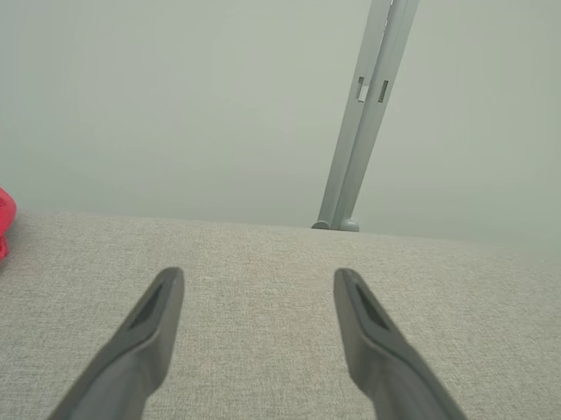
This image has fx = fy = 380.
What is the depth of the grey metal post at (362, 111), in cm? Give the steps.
Physical span ~ 6.4 cm
Opposite edges: (346, 107), (383, 116)
Span in the image = sqrt((383 - 346)**2 + (116 - 107)**2) = 38 px
Distance from the camera = focal length * physical span / span in the image = 380 * 6.4 / 38 = 64.0 cm
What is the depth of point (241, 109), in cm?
57.3
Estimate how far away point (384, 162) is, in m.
0.647
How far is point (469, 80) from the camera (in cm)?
58.8
